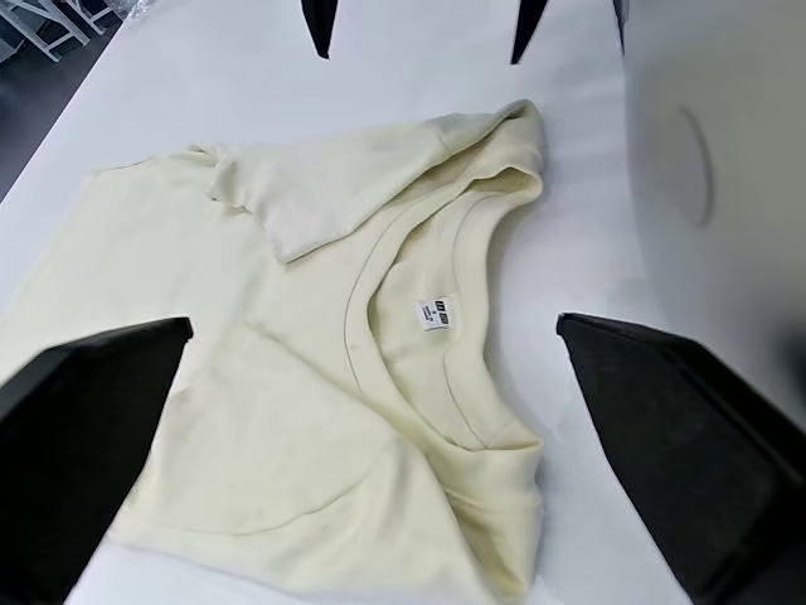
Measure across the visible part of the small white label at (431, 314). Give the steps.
Actual size: about 1.8 cm
Edges: (418, 316), (451, 312)
Size in the image = sqrt((451 - 418)^2 + (316 - 312)^2) = 33 px
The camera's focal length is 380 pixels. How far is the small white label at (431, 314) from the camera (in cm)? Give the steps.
Depth = focal length * actual size / size in the image = 380 * 1.8 / 33 = 20.7 cm
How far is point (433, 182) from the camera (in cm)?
24.2
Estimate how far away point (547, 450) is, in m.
0.162
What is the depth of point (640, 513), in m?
0.068
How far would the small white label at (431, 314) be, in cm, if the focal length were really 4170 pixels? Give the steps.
Depth = focal length * actual size / size in the image = 4170 * 1.8 / 33 = 227.5 cm
